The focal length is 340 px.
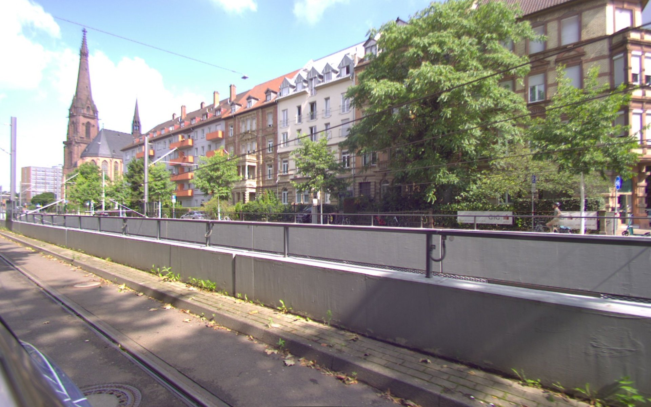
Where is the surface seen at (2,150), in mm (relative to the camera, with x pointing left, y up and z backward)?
(19439, 3061, -20683)

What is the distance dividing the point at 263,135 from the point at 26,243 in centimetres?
3449

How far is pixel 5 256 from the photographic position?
429 inches

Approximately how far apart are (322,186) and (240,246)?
9933 mm

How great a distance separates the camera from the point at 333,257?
1396cm

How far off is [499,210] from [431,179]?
4.80m

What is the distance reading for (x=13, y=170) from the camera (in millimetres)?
21066

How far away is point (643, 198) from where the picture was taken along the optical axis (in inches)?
905

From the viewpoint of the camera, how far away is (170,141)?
6547cm

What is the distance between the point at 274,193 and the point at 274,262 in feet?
94.9

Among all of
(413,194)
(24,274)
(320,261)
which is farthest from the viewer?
(413,194)

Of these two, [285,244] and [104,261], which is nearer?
[104,261]

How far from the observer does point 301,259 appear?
15.2m

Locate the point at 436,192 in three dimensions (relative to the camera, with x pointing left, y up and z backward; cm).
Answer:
(-859, 68, -2494)

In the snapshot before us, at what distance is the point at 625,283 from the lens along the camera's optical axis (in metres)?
8.03

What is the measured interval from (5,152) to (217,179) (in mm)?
17639

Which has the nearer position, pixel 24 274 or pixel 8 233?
pixel 24 274

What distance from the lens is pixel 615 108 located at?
15.7 meters

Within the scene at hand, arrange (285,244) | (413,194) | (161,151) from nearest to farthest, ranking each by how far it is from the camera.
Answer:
1. (285,244)
2. (413,194)
3. (161,151)

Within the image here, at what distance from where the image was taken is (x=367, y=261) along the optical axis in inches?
506

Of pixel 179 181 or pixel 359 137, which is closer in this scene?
pixel 359 137

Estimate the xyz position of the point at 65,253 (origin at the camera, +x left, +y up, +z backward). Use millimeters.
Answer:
(7838, -1529, -10416)

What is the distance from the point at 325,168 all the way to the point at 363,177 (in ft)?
35.7
